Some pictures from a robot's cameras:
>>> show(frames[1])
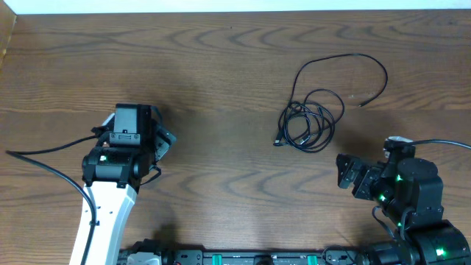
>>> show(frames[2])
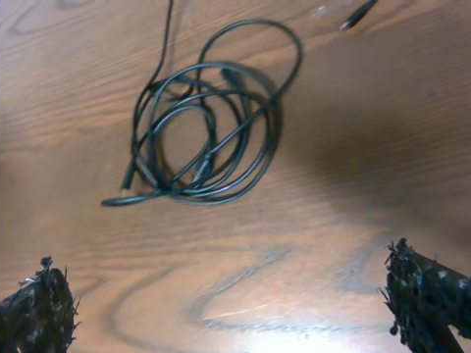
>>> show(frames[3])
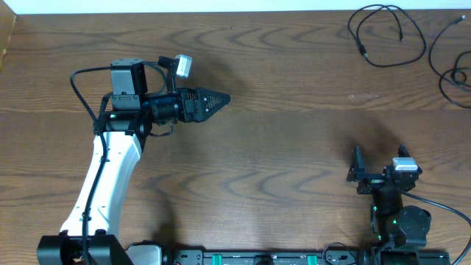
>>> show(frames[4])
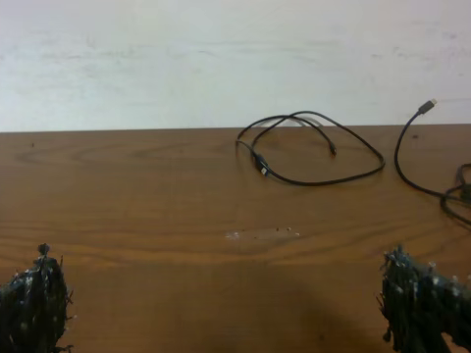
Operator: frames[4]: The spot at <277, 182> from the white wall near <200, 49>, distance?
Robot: 27.0 cm.
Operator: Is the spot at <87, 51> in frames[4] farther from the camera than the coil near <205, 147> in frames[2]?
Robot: Yes.
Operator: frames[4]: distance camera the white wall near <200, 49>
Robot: 54.1 cm.
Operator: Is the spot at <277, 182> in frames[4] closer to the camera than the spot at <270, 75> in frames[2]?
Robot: No.
